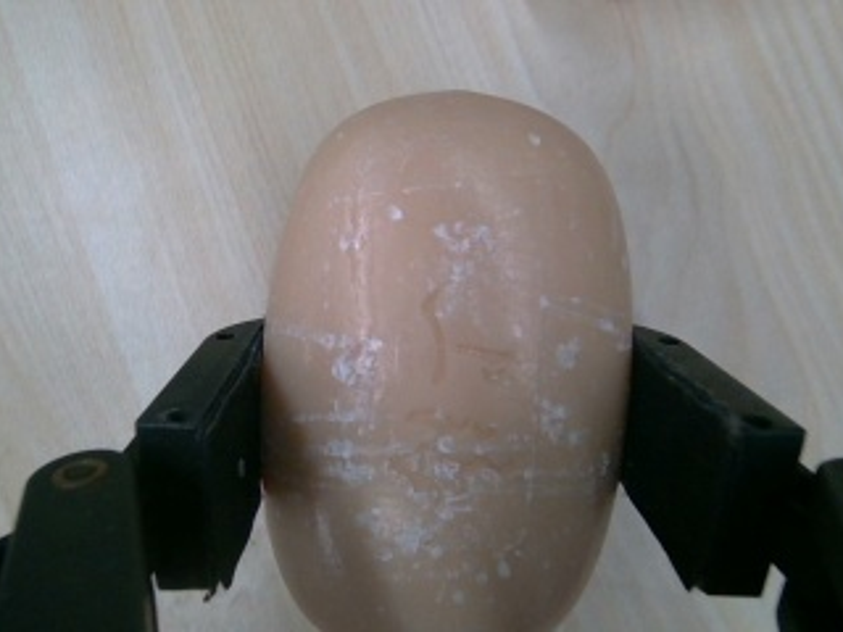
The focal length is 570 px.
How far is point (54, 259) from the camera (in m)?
0.144
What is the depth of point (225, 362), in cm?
7.9
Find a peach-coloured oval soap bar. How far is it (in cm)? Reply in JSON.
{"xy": [446, 364], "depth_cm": 7.1}
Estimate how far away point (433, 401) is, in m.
0.071
